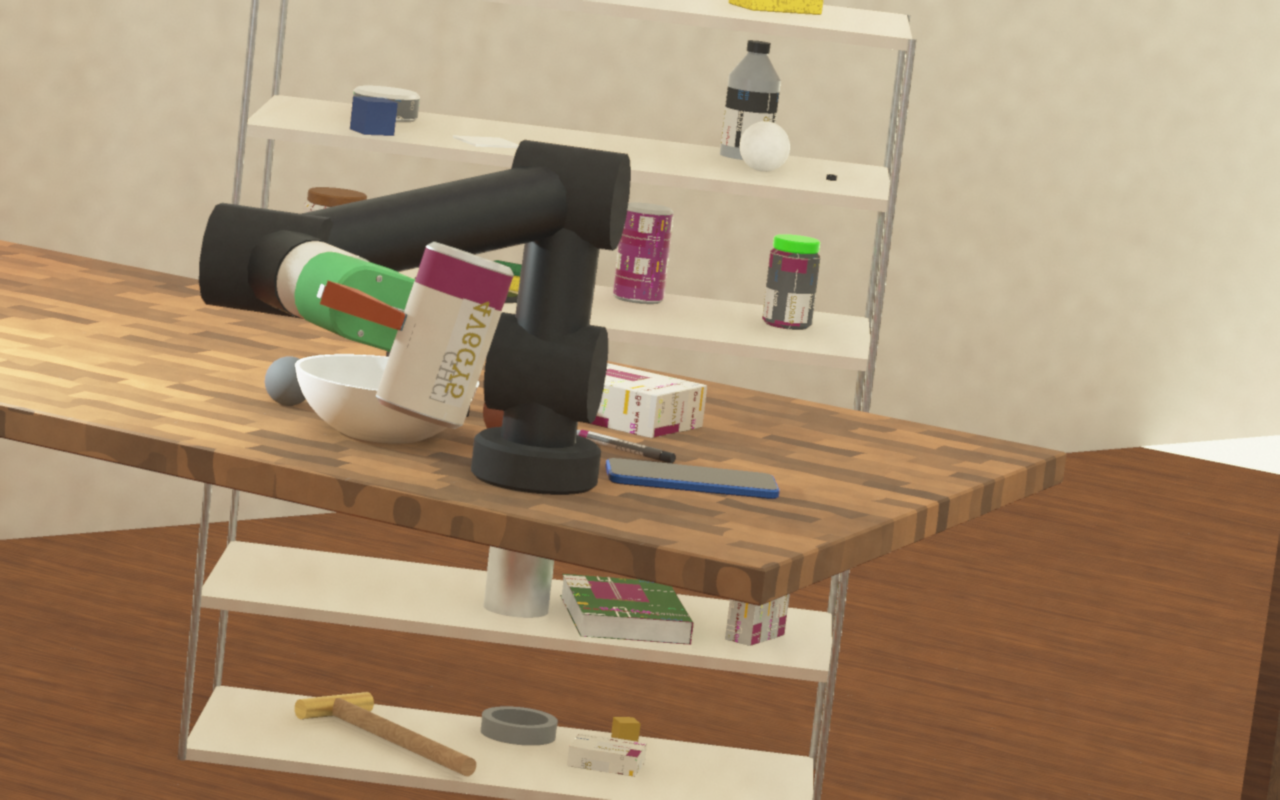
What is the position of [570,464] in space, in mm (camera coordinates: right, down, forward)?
(-56, 52, 3434)

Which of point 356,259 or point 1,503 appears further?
point 1,503

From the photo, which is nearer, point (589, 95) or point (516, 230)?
point (516, 230)

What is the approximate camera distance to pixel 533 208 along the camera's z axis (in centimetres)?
339.0

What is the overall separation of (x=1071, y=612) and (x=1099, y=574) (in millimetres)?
311

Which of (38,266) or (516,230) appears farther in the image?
(38,266)

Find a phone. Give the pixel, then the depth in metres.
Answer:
(692, 478), 3.524 metres

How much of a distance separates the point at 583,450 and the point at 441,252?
47.3 centimetres

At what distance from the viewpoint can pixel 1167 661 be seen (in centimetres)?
646.0

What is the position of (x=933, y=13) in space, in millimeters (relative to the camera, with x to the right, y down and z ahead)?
(521, -686, 7517)

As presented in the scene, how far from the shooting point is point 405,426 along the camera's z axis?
11.598 ft

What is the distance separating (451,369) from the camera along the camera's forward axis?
3.01 meters

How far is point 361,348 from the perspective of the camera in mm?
3978

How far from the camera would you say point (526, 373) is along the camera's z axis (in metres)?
3.43

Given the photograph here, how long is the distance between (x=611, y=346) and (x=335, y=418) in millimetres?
3616

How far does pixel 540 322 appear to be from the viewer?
3432 millimetres

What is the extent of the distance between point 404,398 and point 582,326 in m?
0.45

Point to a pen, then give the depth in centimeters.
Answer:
(628,446), 363.6 centimeters

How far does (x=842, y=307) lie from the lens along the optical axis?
752.0 centimetres
